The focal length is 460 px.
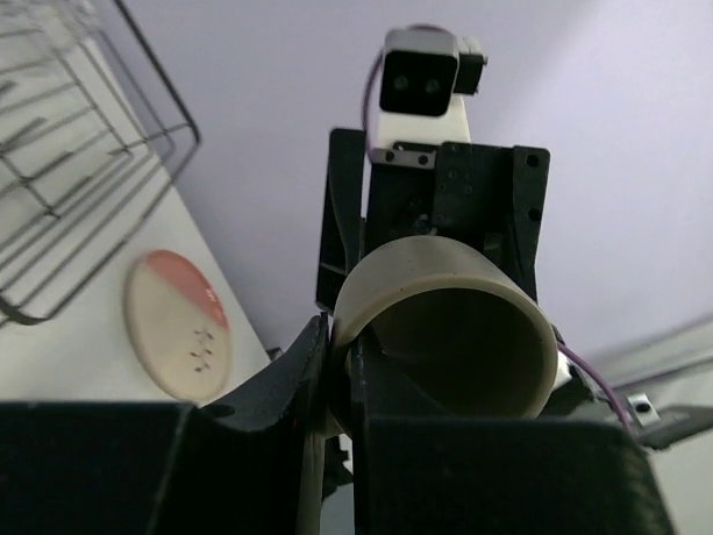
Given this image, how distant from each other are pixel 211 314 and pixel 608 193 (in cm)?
70.1

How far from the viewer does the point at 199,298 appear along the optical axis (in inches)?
26.22

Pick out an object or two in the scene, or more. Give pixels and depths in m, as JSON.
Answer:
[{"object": "cup", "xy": [437, 327], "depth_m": 0.174}, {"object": "cream-and-pink plate", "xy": [176, 327], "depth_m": 0.589}]

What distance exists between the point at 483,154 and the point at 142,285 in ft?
1.464

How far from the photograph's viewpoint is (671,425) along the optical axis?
32.80 inches

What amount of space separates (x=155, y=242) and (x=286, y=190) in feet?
0.784

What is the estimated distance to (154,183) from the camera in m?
0.675

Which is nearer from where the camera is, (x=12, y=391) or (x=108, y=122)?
(x=12, y=391)

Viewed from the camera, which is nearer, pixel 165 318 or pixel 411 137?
pixel 411 137

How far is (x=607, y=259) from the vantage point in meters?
0.848

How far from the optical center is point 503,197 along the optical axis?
0.265 metres

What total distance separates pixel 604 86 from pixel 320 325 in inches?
30.57

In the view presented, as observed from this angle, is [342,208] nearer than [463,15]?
Yes

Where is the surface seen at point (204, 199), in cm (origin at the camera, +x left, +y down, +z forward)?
(26.0, -11.6, 78.0)

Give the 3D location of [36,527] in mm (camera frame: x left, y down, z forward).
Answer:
(20, 17, 29)

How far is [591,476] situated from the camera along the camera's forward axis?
0.100 ft

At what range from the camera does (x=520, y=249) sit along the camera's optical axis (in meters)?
0.229

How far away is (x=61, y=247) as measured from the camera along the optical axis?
0.461m
